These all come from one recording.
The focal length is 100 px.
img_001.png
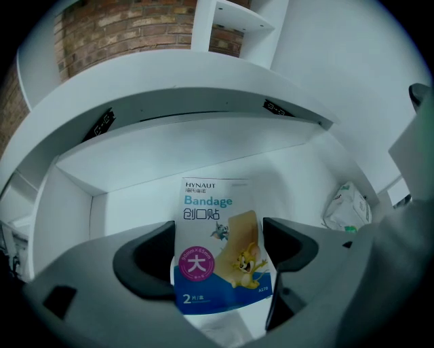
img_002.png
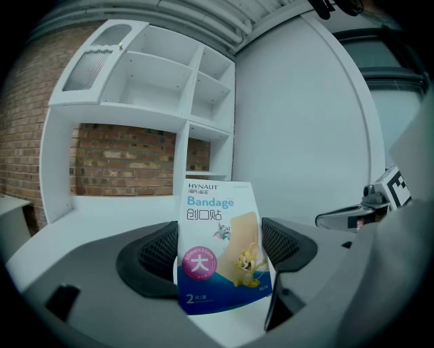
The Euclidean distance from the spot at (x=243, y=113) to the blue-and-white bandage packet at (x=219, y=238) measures 109.6 cm.
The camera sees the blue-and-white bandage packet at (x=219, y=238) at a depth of 7.6 cm.
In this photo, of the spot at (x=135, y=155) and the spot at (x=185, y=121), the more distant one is the spot at (x=135, y=155).
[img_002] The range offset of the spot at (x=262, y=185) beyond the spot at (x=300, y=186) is 22.4 cm.
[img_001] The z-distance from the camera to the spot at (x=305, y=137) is 21.8 cm.
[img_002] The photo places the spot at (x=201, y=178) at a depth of 83.8 cm.
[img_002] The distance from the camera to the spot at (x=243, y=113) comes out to 92.4 cm.
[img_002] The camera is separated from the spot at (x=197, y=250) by 6.8 cm.
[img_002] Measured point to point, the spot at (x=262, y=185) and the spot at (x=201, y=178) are 49.4 cm apart.
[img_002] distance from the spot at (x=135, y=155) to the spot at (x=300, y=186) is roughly 106.1 cm
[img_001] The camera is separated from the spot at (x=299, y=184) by 16.3 cm.
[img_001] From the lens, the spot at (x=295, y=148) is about 22.4 cm away.
